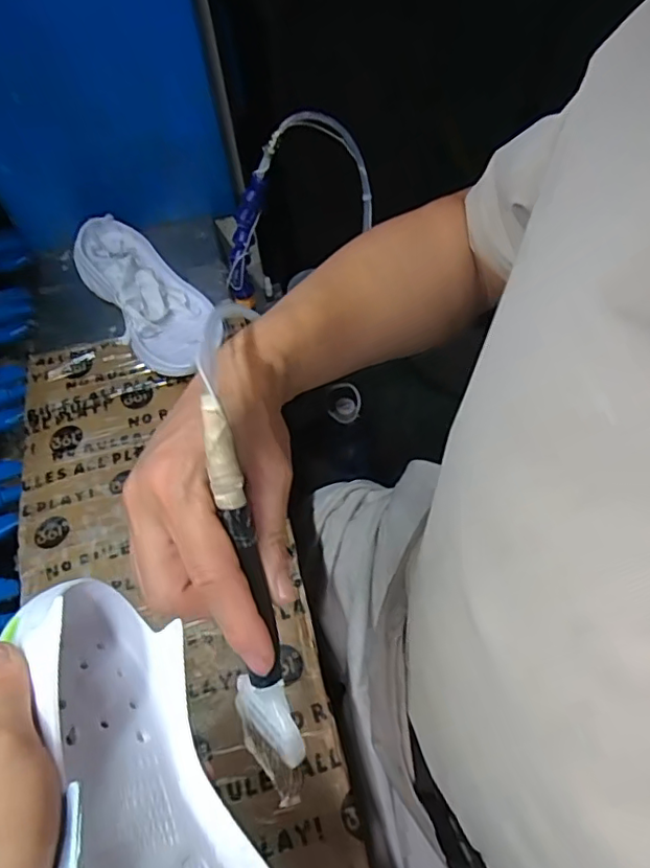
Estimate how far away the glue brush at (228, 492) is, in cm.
26.9
